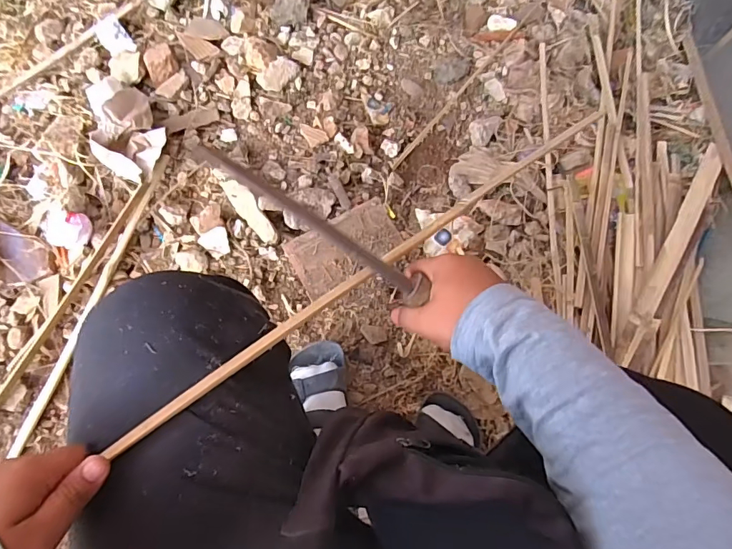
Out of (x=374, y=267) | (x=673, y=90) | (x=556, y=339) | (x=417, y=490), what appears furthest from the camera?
(x=673, y=90)

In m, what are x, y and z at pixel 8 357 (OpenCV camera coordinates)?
(-0.569, 0.131, 0.678)

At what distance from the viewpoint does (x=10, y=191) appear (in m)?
0.77

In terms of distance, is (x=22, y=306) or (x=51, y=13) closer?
(x=22, y=306)

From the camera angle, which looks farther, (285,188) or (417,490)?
(285,188)

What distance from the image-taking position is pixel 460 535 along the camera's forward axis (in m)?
0.31

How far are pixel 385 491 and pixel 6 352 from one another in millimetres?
707

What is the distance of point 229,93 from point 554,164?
24.84 inches

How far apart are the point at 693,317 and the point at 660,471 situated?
586 mm

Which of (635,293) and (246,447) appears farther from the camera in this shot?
(635,293)

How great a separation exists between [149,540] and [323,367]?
1.345ft

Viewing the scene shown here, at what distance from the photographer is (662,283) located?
0.74 metres

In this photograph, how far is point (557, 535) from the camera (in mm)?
276

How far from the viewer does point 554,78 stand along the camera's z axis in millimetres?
940

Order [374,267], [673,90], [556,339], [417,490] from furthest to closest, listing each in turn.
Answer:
[673,90] > [374,267] > [556,339] > [417,490]

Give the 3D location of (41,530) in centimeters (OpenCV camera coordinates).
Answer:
(-20.2, 15.9, 26.6)

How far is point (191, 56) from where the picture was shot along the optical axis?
2.879 ft

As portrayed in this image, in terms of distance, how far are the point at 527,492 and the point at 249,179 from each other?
0.30 metres

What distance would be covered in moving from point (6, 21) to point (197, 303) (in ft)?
3.09

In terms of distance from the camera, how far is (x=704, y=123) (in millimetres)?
864

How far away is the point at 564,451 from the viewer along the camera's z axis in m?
0.31

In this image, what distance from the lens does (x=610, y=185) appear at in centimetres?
82.0

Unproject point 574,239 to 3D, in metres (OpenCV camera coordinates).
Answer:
(0.348, -0.059, 0.783)
